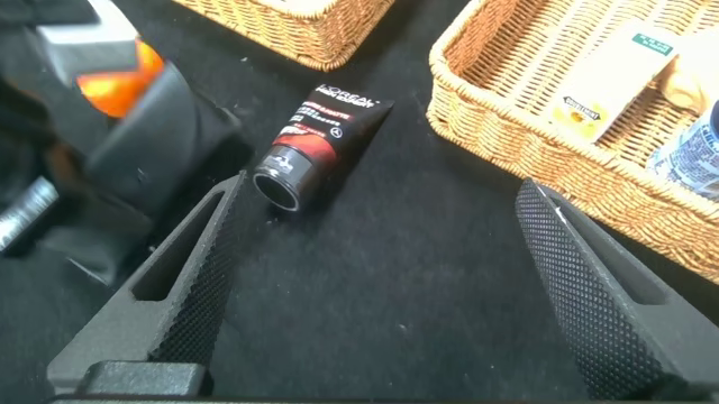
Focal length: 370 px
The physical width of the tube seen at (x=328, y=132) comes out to 0.053 meters.
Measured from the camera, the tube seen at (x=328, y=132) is 0.283 meters away.
